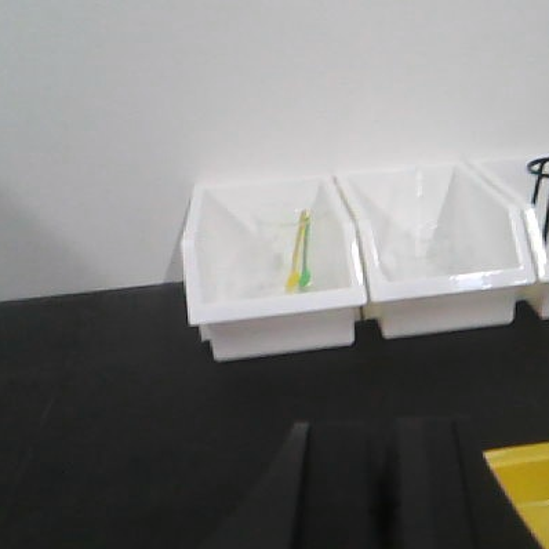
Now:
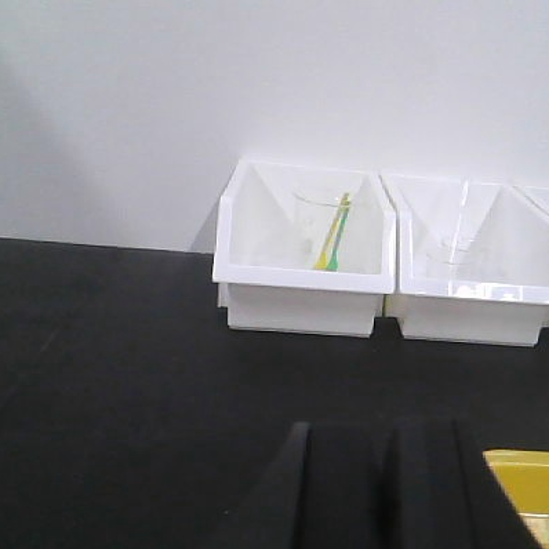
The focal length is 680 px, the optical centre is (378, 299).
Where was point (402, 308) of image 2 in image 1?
[378, 312]
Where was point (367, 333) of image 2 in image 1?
[350, 341]
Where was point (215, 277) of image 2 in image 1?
[192, 321]
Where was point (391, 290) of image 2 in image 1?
[363, 300]
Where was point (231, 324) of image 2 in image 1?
[217, 358]
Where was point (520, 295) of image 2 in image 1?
[489, 281]
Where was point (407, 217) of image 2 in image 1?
[366, 226]
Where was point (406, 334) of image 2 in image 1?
[387, 335]
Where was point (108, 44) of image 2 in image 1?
[42, 98]
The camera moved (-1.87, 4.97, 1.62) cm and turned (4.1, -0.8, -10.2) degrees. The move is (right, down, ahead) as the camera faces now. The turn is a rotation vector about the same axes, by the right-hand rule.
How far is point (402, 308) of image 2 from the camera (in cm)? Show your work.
Match in image 1: (378, 312)
Lens distortion: small
Without the rotation = (378, 312) rotated by (-4.1, 0.8, 10.2) degrees = (381, 361)
Shift in y = 361 − 308 = 53 px
Pixels from centre = 361 − 299 = 62 px
Depth = (focal length × move down − pixels from centre × move ahead) / shift = (680 × 4.97 − 62 × 1.62) / 53 = (3379.6 − 100.44) / 53 = 3279.16 / 53 = 61.9 cm
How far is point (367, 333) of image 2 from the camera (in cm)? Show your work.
Match in image 1: (350, 341)
Lens distortion: small
Without the rotation = (350, 341) rotated by (-4.1, 0.8, 10.2) degrees = (348, 385)
Shift in y = 385 − 333 = 52 px
Pixels from centre = 385 − 299 = 86 px
Depth = (focal length × move down − pixels from centre × move ahead) / shift = (680 × 4.97 − 86 × 1.62) / 52 = (3379.6 − 139.32) / 52 = 3240.28 / 52 = 62.3 cm
